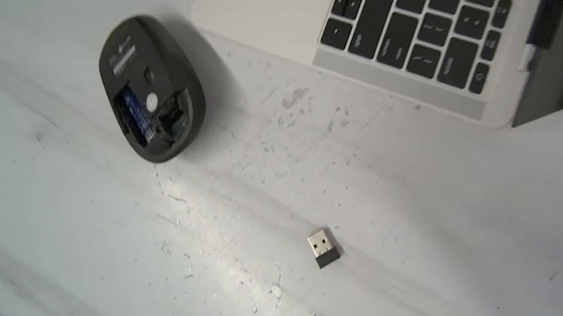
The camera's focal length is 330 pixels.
Input: If the black mouse stays put and the wireless mouse receiver is nudged so they separate, which way is the wireless mouse receiver nudged, right or left, as the camera sees it?
[a] left [b] right
Output: [b]
Input: For a person standing where the camera is and facing the same way, which hand, right or left, is farther from the black mouse?
[a] left [b] right
Output: [b]
Input: With y growing downward, would a filter keeping objects whose y is smaller than the y of the wireless mouse receiver keep the black mouse?
[a] yes [b] no
Output: [a]
